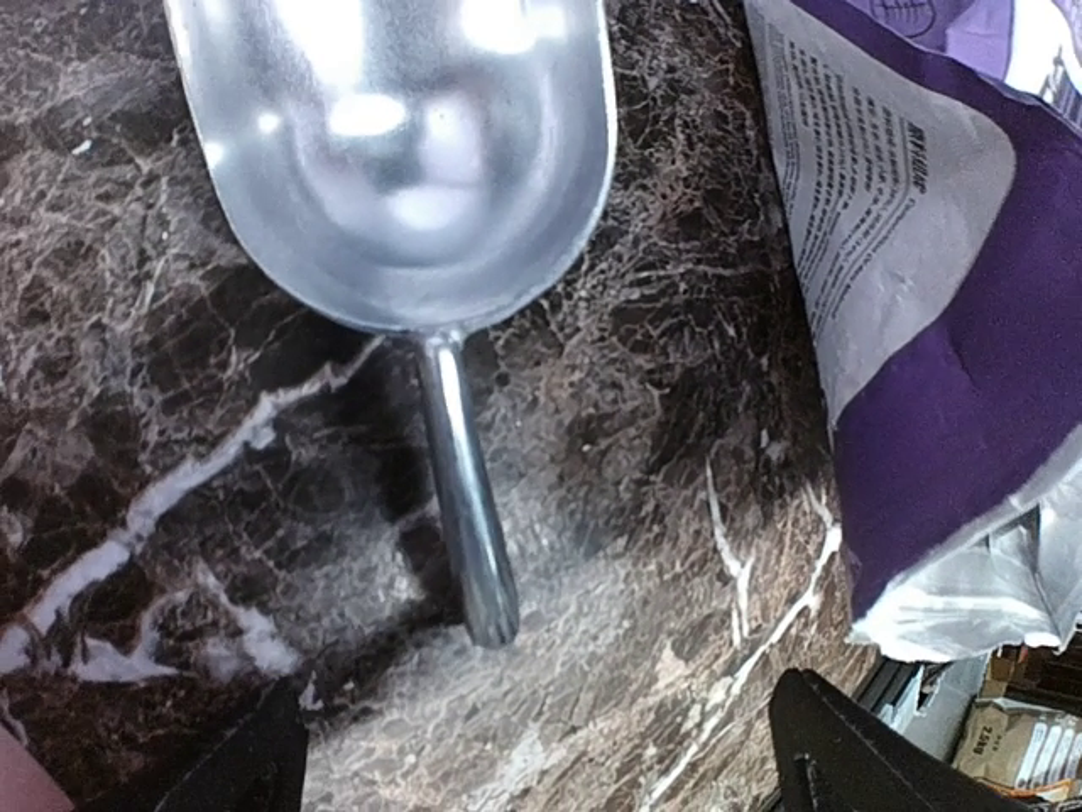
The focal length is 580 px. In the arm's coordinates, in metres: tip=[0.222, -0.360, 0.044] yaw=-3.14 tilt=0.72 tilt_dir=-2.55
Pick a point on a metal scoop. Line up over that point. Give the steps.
Metal scoop: at (406, 170)
Spot straight below the gripper: (454, 655)
Offset right in the image: about -0.012 m
Offset up in the image: about 0.098 m
Image right, in the arm's axes = (cos(yaw), sin(yaw)) = (cos(-3.14), sin(-3.14)) = (-1.000, -0.002)
Image up, in the arm's axes = (-sin(yaw), cos(yaw)) = (0.002, -1.000)
Move = offset right * image right + offset up * image up = -0.012 * (-1.000, -0.002) + 0.098 * (0.002, -1.000) = (0.012, -0.098) m
New position = tip + move = (0.222, -0.360) + (0.012, -0.098) = (0.234, -0.458) m
Length of the move = sqrt(0.012^2 + (-0.098)^2) = 0.099 m
Lined up already (within 0.02 m)? 0.099 >= 0.02, so no
